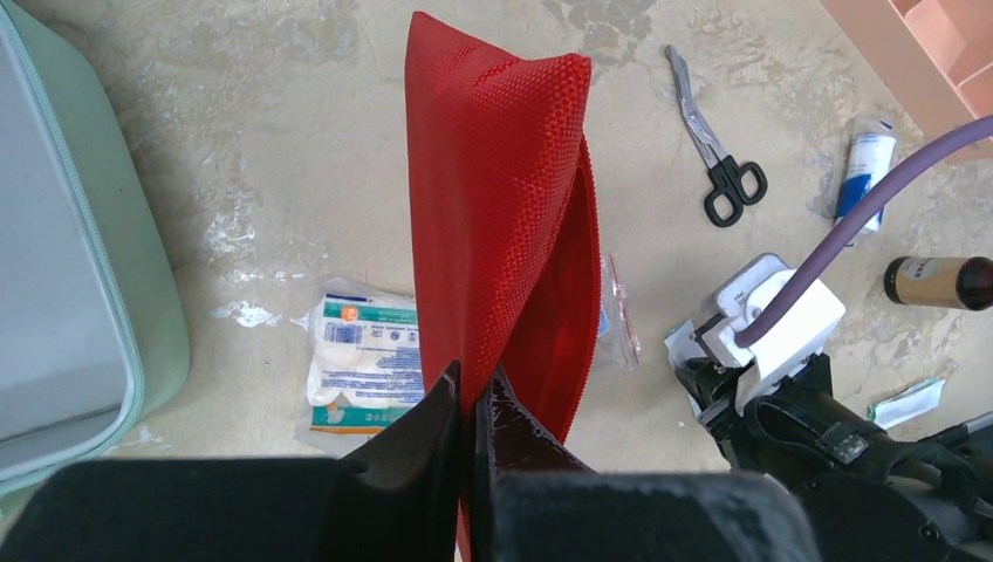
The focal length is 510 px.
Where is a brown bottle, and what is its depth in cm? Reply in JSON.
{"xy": [929, 281], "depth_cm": 42.7}
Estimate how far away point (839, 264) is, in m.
0.446
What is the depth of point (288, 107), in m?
0.311
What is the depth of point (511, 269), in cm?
9.7
